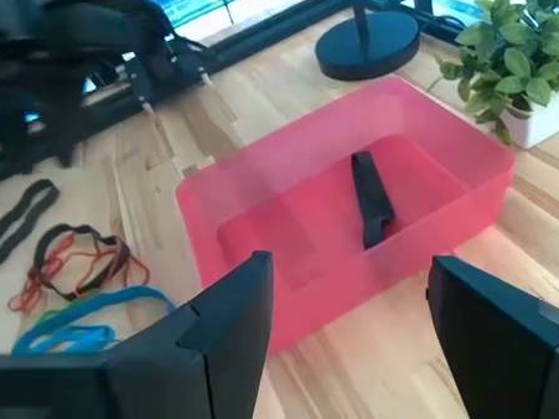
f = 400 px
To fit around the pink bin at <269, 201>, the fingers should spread 25.4 centimetres.
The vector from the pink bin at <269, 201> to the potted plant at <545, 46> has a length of 28.7 centimetres.
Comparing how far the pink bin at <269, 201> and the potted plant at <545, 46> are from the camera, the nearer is the potted plant.
